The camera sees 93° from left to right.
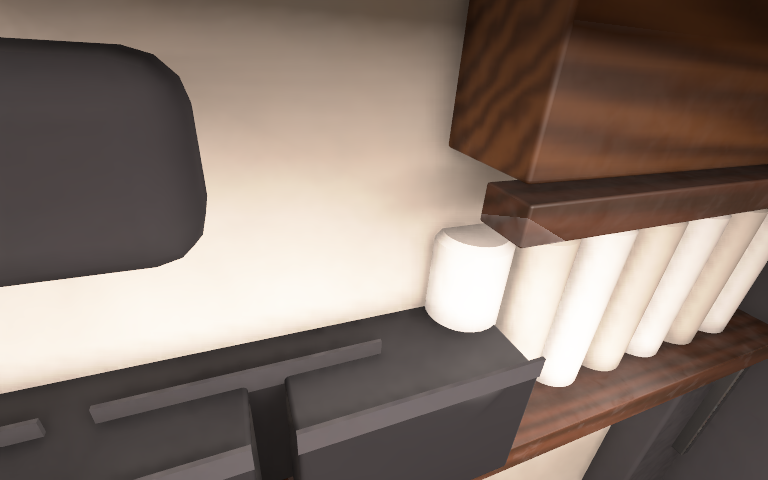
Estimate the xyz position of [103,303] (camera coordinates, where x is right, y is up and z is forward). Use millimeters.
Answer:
(-289, -65, 377)

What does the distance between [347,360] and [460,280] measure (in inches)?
6.88

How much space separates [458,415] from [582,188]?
0.286 meters

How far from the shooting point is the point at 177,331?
0.422m

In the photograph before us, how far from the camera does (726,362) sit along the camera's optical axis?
77.5 cm

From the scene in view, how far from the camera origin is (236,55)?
0.322m

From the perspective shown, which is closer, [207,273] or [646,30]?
[646,30]

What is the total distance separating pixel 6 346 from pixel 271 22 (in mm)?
405

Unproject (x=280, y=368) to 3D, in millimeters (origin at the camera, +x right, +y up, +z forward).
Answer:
(-117, -145, 413)

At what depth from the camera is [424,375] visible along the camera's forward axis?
0.436 m

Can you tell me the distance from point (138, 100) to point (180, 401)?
416 mm

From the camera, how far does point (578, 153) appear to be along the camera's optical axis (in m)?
0.336

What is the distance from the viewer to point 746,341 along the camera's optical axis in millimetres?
838

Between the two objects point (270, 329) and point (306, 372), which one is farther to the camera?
point (270, 329)

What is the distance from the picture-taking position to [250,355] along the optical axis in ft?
1.466

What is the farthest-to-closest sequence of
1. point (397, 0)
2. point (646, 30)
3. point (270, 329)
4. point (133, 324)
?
1. point (270, 329)
2. point (133, 324)
3. point (397, 0)
4. point (646, 30)

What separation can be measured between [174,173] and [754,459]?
1472 mm

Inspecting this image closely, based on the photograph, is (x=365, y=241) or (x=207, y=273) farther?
(x=365, y=241)

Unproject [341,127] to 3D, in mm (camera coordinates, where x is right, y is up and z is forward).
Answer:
(-45, 119, 385)

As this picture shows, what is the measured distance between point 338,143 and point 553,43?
8.50 inches

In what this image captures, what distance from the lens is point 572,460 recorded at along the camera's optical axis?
1.099 metres

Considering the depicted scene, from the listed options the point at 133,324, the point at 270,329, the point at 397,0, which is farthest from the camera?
the point at 270,329

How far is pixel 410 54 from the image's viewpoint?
0.377 m
